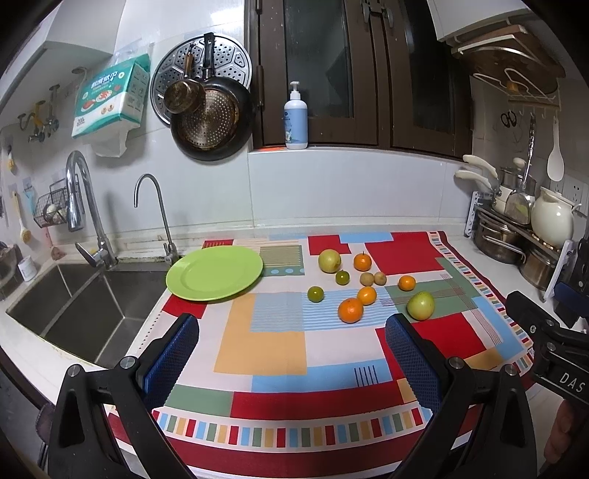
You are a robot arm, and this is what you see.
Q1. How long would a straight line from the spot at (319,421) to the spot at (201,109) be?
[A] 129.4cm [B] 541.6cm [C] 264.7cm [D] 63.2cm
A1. D

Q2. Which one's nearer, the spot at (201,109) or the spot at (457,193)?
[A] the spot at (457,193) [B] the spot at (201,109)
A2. B

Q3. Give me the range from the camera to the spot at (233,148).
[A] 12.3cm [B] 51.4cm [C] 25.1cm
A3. B

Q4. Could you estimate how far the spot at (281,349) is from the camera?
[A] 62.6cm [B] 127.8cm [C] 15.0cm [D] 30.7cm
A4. D

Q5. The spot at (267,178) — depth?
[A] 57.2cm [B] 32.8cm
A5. A

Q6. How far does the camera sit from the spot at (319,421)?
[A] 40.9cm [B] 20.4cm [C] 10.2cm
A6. B

